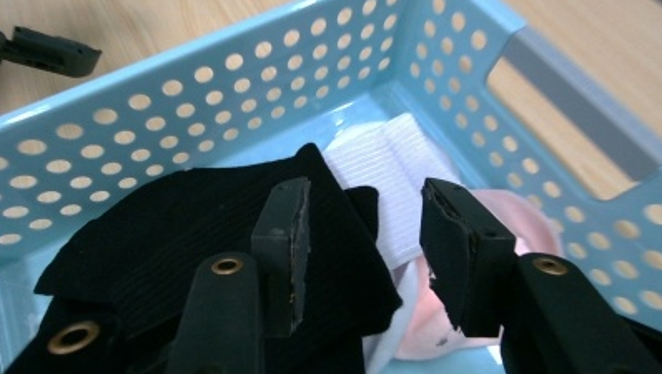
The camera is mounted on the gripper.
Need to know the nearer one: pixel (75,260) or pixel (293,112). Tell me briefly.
Pixel (75,260) is closer.
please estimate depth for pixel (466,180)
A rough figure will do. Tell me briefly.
Depth: 216mm.
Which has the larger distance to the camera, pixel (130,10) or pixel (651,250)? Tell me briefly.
Pixel (130,10), I'd say.
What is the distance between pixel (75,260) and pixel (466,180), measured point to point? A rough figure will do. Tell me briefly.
~211mm
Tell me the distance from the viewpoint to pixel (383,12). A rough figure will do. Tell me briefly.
I'd estimate 191mm.
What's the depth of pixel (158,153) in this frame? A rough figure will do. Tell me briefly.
Roughly 187mm from the viewpoint.
